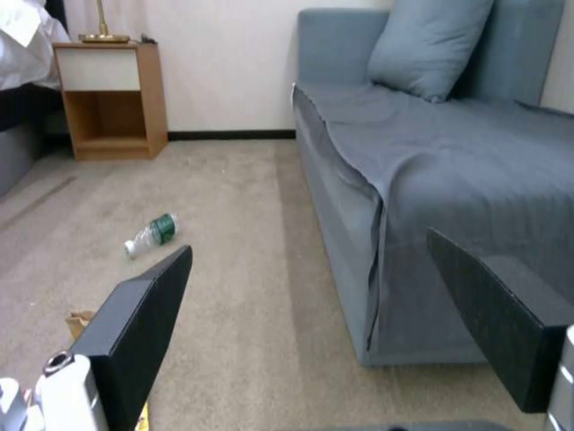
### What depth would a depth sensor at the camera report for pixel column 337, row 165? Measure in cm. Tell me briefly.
About 61.4 centimeters from the camera.

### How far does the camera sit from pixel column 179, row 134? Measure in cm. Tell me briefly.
Roughly 185.9 centimeters from the viewpoint.

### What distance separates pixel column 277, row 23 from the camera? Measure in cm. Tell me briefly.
Looks like 171.4 centimeters.

